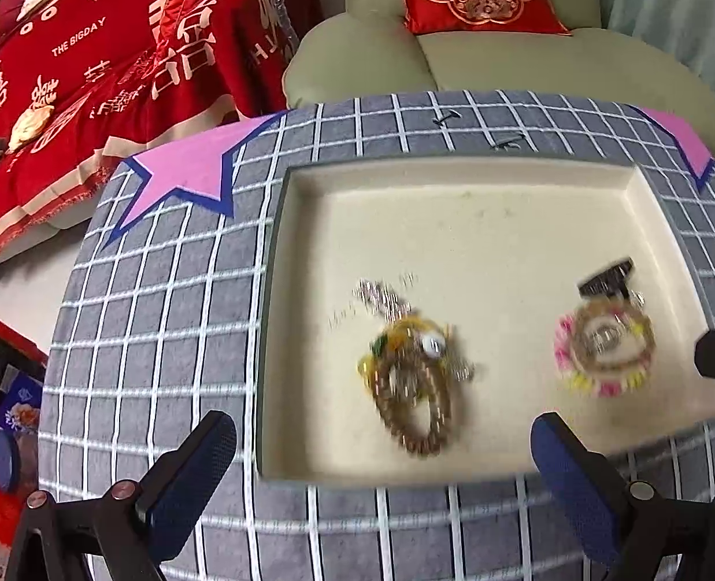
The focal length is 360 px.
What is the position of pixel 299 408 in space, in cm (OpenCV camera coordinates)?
(-3.4, 6.8, 19.7)

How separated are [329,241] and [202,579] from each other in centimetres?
24.7

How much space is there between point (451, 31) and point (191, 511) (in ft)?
2.940

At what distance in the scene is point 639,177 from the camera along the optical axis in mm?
216

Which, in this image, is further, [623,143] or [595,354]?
[623,143]

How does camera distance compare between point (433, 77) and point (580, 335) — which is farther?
point (433, 77)

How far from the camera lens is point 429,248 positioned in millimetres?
235

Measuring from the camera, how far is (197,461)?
0.080 meters

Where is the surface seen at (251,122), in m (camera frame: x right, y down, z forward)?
(-0.117, -0.183, 0.347)

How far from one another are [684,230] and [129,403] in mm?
485

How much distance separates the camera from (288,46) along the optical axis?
60.9cm

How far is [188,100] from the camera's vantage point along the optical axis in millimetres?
627

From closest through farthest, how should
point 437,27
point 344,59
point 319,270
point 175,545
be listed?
point 175,545 → point 319,270 → point 344,59 → point 437,27

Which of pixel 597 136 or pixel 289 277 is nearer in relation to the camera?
pixel 289 277

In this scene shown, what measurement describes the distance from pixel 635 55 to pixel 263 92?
2.915ft

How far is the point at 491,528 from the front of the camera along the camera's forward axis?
153mm

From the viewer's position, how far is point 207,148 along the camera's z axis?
1.112 ft

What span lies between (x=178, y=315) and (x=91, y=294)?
4.80 inches

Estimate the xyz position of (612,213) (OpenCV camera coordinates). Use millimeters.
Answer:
(206, -67, 233)

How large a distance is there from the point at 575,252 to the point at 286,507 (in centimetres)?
25.3

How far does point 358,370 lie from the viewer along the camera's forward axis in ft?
0.644

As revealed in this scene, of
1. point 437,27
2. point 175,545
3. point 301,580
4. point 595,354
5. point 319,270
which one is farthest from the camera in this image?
point 437,27

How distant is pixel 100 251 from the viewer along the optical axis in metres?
0.293
